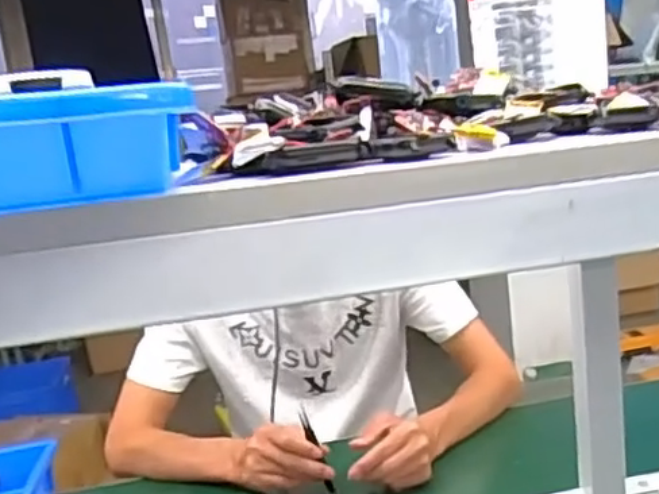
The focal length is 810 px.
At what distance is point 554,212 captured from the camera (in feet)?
1.248

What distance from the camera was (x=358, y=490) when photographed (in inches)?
37.43

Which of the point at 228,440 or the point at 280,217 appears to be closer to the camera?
the point at 280,217

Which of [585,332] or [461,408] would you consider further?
[461,408]

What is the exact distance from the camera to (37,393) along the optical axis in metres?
2.720

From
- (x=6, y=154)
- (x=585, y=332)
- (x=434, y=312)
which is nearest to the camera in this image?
(x=6, y=154)

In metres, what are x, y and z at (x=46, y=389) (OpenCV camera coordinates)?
(-0.899, 0.472, 2.721)

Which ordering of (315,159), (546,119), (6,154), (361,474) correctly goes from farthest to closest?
1. (361,474)
2. (546,119)
3. (315,159)
4. (6,154)

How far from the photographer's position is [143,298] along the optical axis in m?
0.365

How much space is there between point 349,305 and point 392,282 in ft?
2.598

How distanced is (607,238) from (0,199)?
0.267m

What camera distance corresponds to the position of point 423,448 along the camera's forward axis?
0.914 meters

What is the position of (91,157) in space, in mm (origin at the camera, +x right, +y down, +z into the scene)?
(-95, -35, 348)

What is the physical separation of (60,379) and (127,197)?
252.1 centimetres

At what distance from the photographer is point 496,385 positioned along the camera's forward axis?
1.090m

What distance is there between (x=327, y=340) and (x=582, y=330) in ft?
1.491

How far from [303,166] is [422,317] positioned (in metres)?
0.811

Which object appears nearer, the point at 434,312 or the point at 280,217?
the point at 280,217

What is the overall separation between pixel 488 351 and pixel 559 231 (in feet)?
2.569

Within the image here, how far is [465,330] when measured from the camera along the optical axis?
1.159 meters

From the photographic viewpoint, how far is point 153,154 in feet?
1.169

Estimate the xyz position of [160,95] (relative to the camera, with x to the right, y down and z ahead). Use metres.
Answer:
(-0.067, -0.061, 0.350)

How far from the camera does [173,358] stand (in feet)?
3.800
